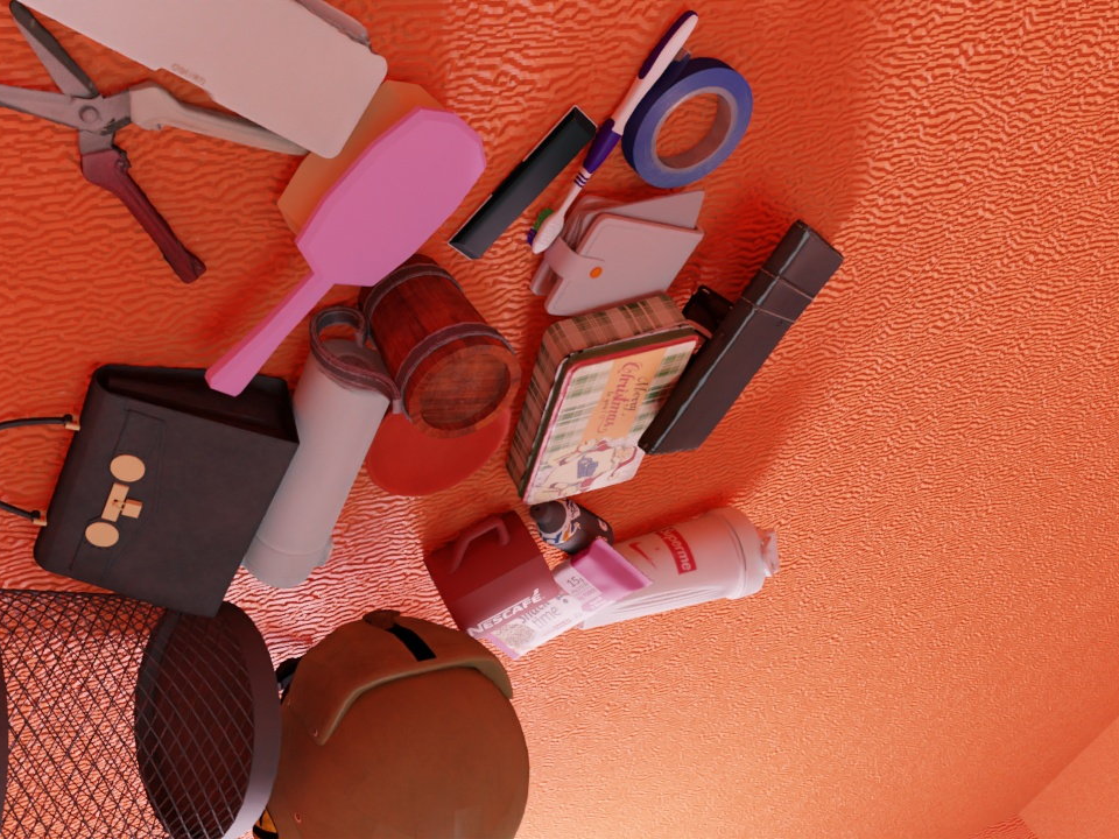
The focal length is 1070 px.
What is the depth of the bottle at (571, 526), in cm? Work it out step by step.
Edge pixels: (535, 526), (610, 526)
Physical size parallel to the image plane ~ 7.0 cm
Apparent size = 610 - 535 = 75 px
Depth = focal length * physical size / apparent size = 1070 * 7.0 / 75 = 99.9 cm
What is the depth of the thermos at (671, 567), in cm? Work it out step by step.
Edge pixels: (586, 618), (764, 582)
Physical size parallel to the image plane ~ 18.6 cm
Apparent size = sqrt((764 - 586)**2 + (618 - 582)**2) = 182 px
Depth = focal length * physical size / apparent size = 1070 * 18.6 / 182 = 109.4 cm
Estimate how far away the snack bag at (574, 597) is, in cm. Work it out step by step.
Edge pixels: (480, 638), (623, 558)
Physical size parallel to the image plane ~ 15.9 cm
Apparent size = sqrt((623 - 480)**2 + (638 - 558)**2) = 164 px
Depth = focal length * physical size / apparent size = 1070 * 15.9 / 164 = 103.7 cm
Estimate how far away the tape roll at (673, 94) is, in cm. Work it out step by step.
Edge pixels: (732, 68), (644, 181)
Physical size parallel to the image plane ~ 9.9 cm
Apparent size = sqrt((732 - 644)**2 + (181 - 68)**2) = 143 px
Depth = focal length * physical size / apparent size = 1070 * 9.9 / 143 = 74.1 cm
